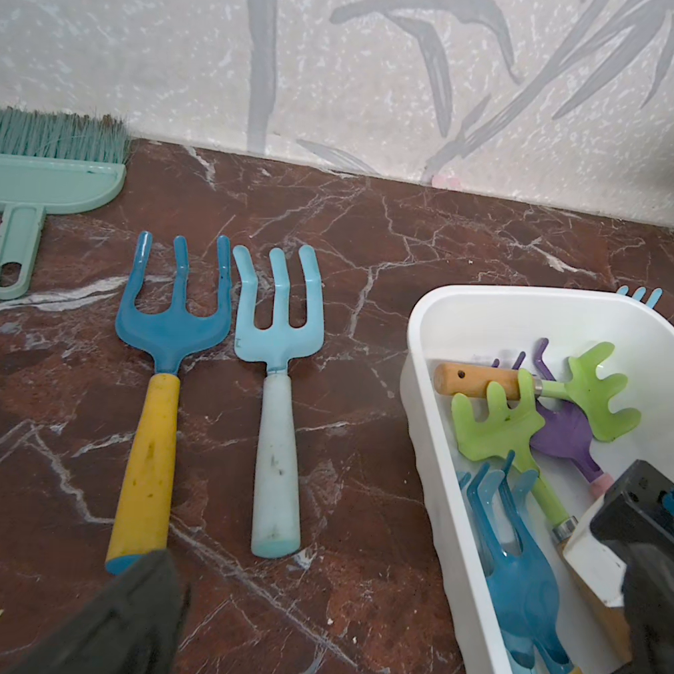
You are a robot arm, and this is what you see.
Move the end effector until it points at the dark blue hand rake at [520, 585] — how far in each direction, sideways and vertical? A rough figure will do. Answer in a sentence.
To point right at the dark blue hand rake at [520, 585], I need to shift 0.07 m to the right and 0.15 m down.
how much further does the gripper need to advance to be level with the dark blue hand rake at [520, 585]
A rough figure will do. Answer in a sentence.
The approach depth from the fingertips to the dark blue hand rake at [520, 585] is about 0.10 m.
